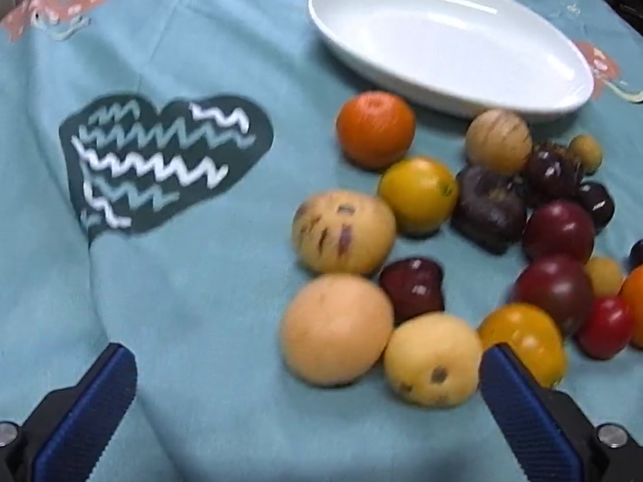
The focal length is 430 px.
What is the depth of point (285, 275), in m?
0.194
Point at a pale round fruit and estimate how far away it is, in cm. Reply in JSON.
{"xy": [339, 323], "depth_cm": 15.1}
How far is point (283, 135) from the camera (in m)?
0.259
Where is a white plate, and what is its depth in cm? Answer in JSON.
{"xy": [446, 43], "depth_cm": 34.8}
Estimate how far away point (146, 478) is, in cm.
12.8
